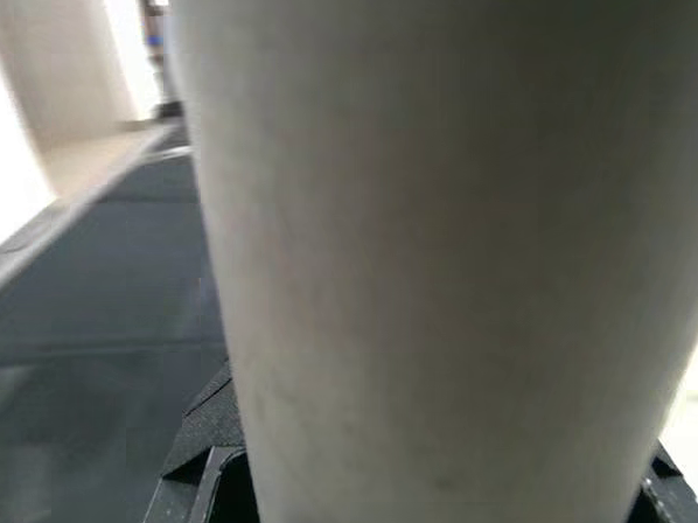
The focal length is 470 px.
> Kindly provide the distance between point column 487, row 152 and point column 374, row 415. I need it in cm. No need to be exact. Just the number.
3
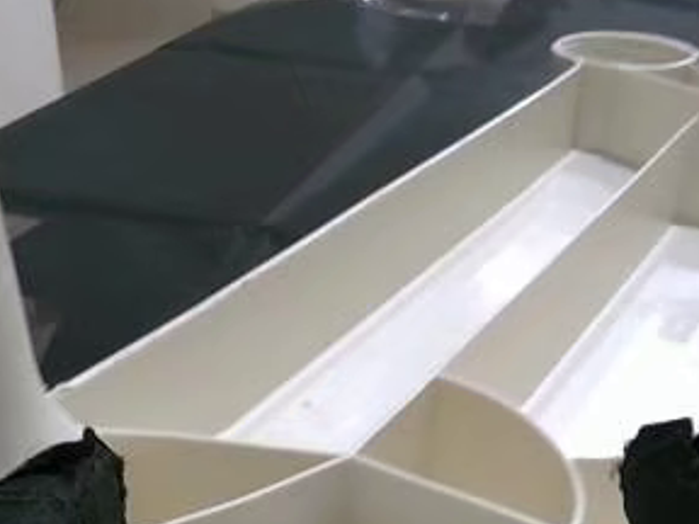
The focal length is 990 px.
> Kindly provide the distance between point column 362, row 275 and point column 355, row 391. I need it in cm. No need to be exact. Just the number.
4
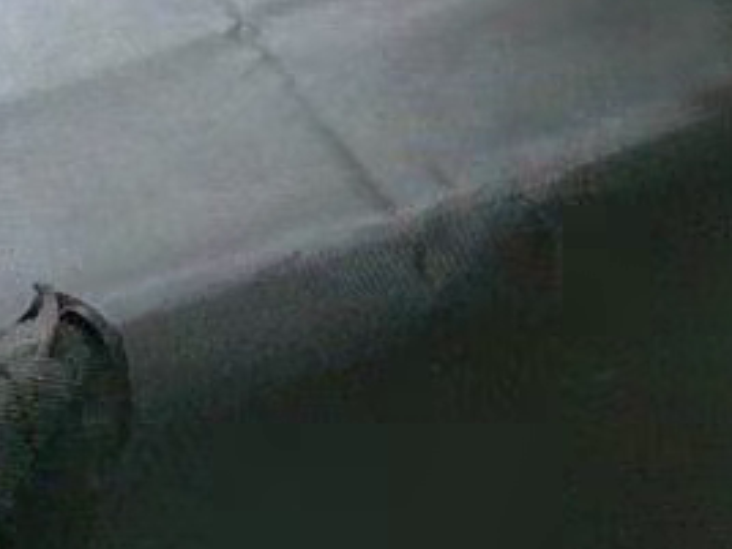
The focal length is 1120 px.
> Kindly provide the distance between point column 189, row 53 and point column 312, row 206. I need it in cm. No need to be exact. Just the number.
6
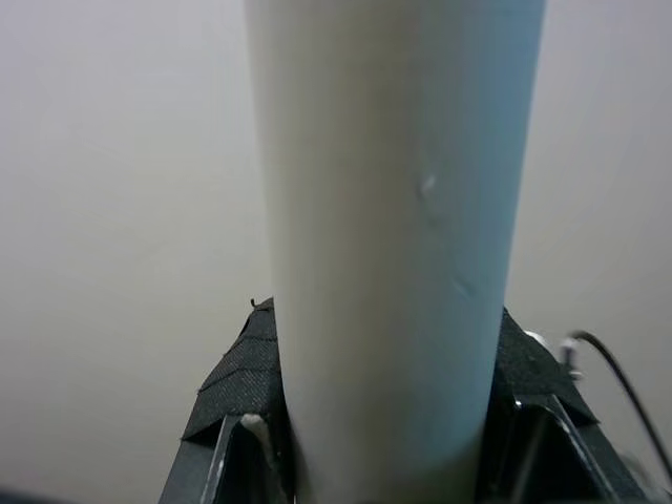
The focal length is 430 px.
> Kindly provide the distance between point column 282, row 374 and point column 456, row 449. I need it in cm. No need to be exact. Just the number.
3
